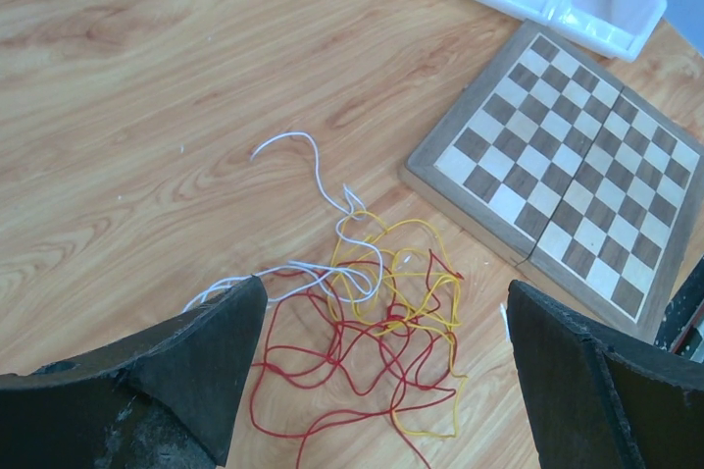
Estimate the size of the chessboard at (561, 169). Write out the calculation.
True size ~ 28.7 cm
Opposite edges: (462, 93), (680, 261)
Size in the image = sqrt((680 - 462)**2 + (261 - 93)**2) = 275 px
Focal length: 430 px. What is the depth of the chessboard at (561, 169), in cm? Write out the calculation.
Distance = focal length * true size / size in the image = 430 * 28.7 / 275 = 44.9 cm
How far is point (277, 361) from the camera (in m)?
0.33
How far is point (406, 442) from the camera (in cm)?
33.0
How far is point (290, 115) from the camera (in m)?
0.41
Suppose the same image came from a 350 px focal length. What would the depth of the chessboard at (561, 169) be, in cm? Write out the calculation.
Distance = focal length * true size / size in the image = 350 * 28.7 / 275 = 36.5 cm
